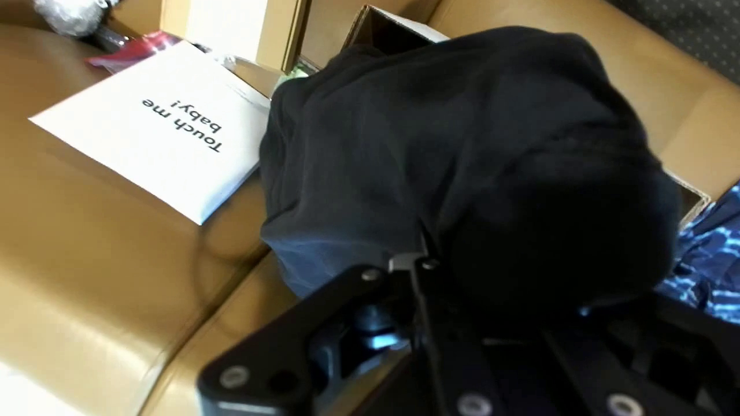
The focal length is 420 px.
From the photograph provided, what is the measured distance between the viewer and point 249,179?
24.78 inches

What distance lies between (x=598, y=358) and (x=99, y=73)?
80.4 cm

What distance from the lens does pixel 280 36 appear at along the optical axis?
0.66m

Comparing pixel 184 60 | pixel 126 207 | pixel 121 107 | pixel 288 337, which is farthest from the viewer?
pixel 184 60

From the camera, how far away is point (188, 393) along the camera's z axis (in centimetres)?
44.9

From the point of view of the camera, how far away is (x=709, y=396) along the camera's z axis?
92 mm

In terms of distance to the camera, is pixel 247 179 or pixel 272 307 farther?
pixel 247 179

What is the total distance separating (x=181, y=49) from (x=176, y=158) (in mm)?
238

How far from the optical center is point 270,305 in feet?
1.72

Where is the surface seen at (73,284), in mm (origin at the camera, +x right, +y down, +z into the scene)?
(-315, 79, 447)

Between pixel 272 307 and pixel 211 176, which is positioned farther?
pixel 211 176

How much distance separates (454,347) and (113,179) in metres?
0.56

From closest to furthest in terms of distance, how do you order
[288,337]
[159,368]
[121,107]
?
[288,337] < [159,368] < [121,107]

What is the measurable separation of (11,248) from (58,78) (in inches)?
11.98

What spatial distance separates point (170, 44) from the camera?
71.5cm

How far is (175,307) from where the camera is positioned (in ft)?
1.57

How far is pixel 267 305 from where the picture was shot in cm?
52.4

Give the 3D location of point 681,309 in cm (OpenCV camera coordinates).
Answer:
(7.8, 2.5, 10.7)

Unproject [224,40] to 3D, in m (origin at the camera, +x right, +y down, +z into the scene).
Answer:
(-0.240, -0.273, 0.686)

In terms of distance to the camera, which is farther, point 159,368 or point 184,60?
point 184,60

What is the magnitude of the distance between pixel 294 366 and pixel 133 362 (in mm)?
445

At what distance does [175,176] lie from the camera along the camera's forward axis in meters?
0.56

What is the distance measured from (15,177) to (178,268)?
20.3 centimetres
